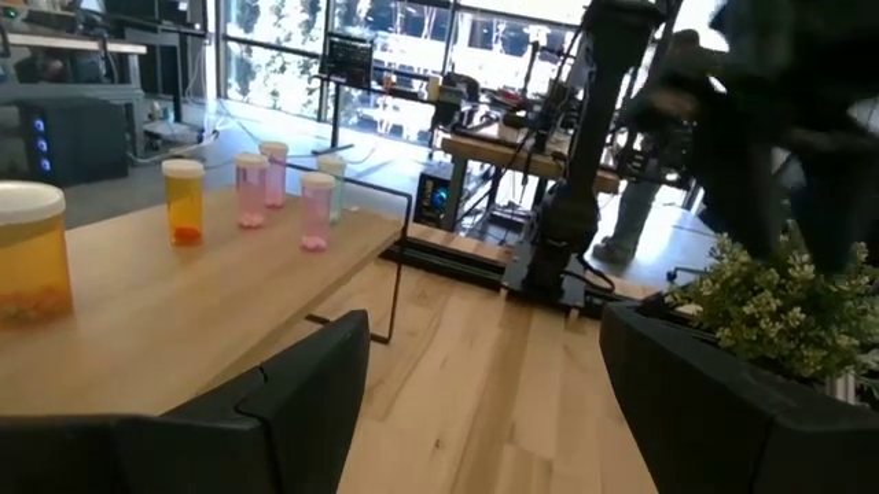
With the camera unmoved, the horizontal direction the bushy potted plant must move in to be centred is left.
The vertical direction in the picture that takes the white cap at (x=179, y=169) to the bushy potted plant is down.
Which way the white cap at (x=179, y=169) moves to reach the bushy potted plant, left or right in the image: right.
